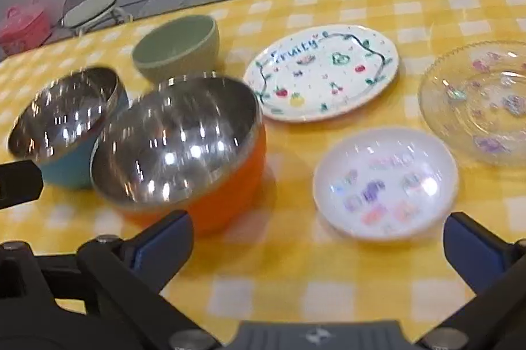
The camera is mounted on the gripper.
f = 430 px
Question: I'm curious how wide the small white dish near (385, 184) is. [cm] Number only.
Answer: 10

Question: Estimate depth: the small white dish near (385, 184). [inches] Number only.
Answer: 11

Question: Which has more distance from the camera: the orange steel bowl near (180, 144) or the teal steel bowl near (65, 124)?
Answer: teal steel bowl

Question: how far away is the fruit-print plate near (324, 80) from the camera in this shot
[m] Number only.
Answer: 0.39

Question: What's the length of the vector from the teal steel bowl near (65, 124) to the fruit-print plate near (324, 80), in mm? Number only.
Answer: 252

